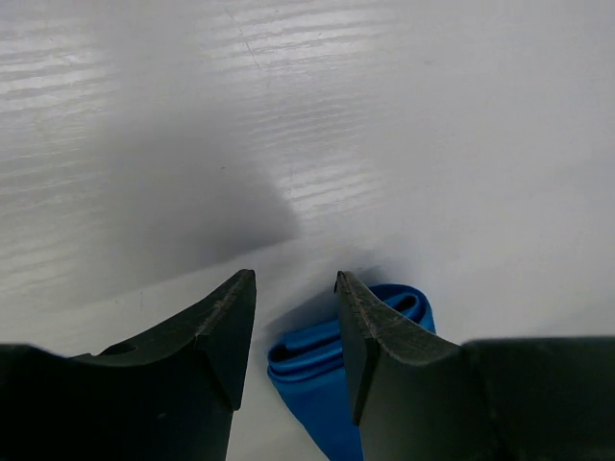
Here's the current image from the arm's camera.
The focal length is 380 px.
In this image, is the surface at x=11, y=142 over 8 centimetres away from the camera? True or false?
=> true
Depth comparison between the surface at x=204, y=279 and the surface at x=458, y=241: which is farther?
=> the surface at x=458, y=241
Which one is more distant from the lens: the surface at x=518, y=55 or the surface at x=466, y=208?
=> the surface at x=466, y=208
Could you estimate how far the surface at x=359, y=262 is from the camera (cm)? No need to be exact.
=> 19 centimetres
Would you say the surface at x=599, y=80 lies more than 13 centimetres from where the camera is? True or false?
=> true
